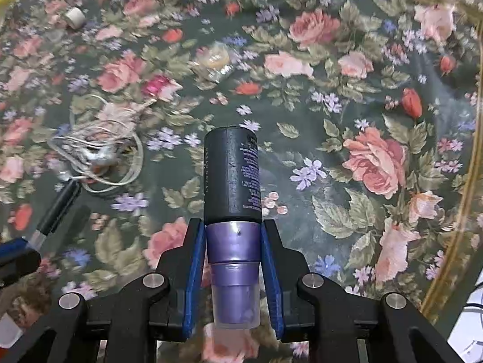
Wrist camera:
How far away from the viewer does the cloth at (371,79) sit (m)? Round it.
I'd say 0.22 meters.

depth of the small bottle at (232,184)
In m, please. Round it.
0.11 meters or so.

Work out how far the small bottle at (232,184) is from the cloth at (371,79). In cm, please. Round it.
Somewhere around 19 centimeters.

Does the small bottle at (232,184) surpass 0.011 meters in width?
yes

